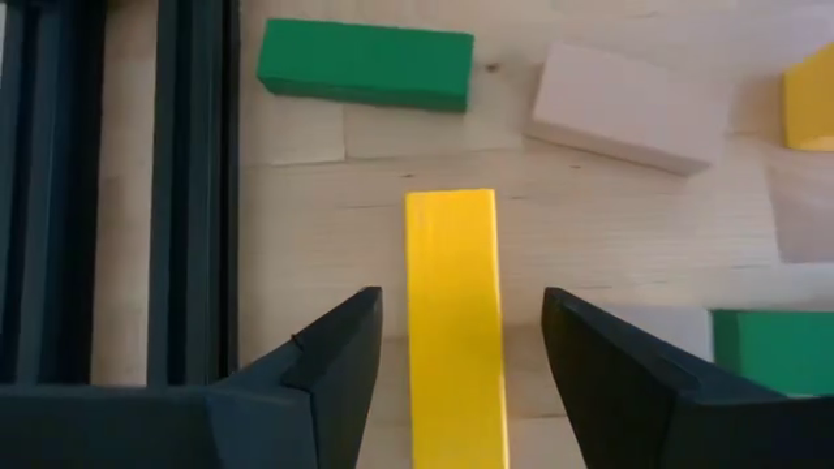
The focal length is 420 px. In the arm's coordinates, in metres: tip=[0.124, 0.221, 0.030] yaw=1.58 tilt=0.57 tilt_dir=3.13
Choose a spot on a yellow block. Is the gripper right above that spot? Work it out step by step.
Yellow block: at (454, 313)
Where the gripper would land: (451, 316)
Error right in the picture ≈ 0.001 m
Error up in the picture ≈ 0.001 m
Picture right, in the arm's axes = (cos(yaw), sin(yaw)) = (cos(1.58), sin(1.58)) = (-0.009, 1.000)
Picture up, in the arm's axes = (-sin(yaw), cos(yaw)) = (-1.000, -0.009)
Move = error right * picture right + error up * picture up = 0.001 * (-0.009, 1.000) + 0.001 * (-1.000, -0.009) = (-0.001, 0.001) m
Goal = tip + move = (0.124, 0.221) + (-0.001, 0.001) = (0.123, 0.222) m
Length of the move = sqrt((-0.001)^2 + 0.001^2) = 0.001 m
Lined up (within 0.02 m)? 0.001 < 0.02, so yes
